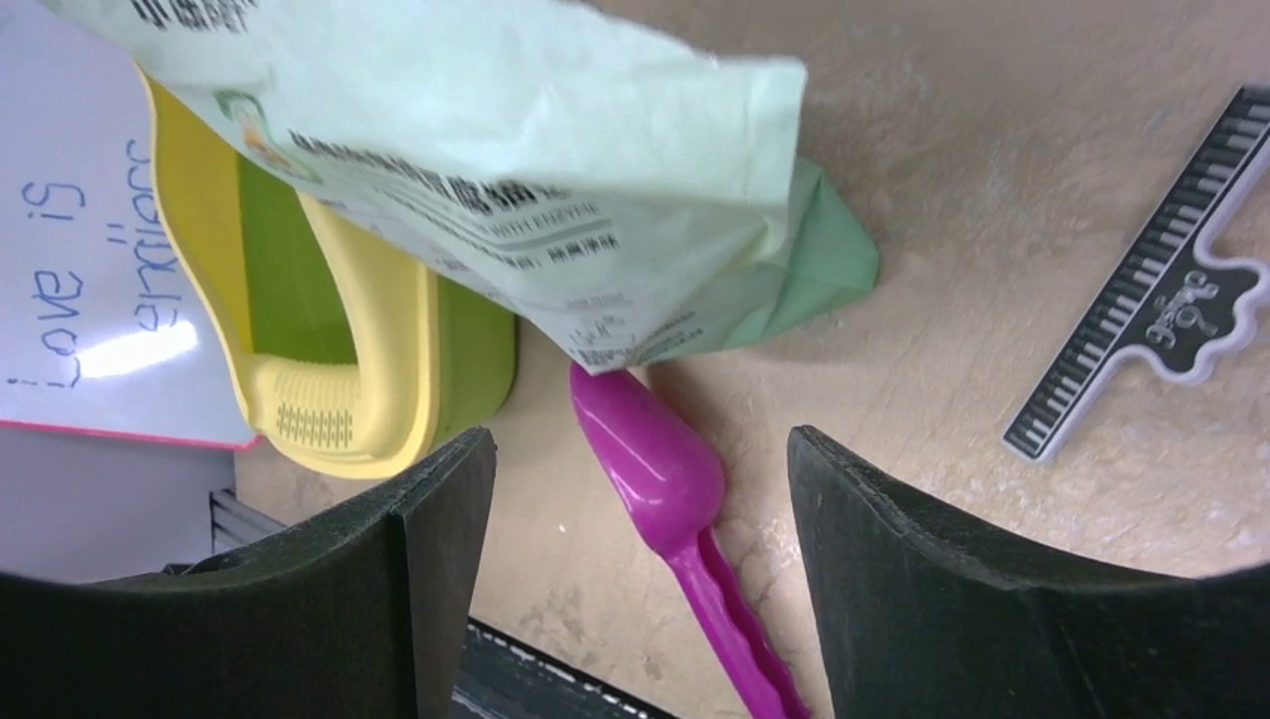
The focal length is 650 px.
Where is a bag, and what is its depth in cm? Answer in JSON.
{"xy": [548, 149], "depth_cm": 15.1}
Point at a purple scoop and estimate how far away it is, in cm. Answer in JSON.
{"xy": [664, 468], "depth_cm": 32.5}
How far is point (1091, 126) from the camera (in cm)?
24.8
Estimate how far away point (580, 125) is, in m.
0.145
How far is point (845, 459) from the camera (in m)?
0.117
